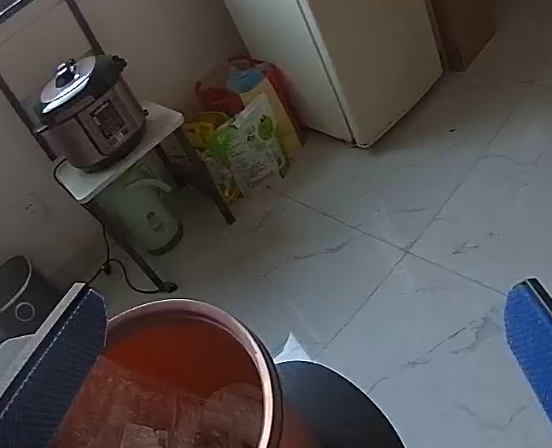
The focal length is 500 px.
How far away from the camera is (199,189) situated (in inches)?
66.39

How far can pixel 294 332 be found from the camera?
1.27 meters

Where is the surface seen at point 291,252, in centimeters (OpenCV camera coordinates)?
(4.6, 8.4, 146.7)

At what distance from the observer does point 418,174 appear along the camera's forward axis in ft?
4.81

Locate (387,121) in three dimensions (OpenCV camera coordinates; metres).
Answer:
(0.373, -0.340, 1.605)

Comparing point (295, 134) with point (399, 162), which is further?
point (295, 134)

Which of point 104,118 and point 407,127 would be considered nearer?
point 104,118

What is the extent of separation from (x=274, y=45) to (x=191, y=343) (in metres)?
1.27

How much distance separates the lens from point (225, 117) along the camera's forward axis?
163.8cm

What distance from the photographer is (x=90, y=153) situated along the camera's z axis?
1287 millimetres

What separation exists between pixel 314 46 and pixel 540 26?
105.2 cm

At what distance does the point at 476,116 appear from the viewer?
1.52 m

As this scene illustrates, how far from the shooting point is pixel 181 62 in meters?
1.74

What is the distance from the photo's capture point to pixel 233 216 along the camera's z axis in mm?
1673

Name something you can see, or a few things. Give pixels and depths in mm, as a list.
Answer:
- red bin [174, 435]: 490 mm
- black stool [352, 419]: 602 mm
- floor [317, 211]: 1536 mm
- small stand [162, 134]: 1373 mm

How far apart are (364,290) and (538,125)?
0.76 m

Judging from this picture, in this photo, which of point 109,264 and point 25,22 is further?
point 109,264

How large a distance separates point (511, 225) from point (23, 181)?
152.6 centimetres
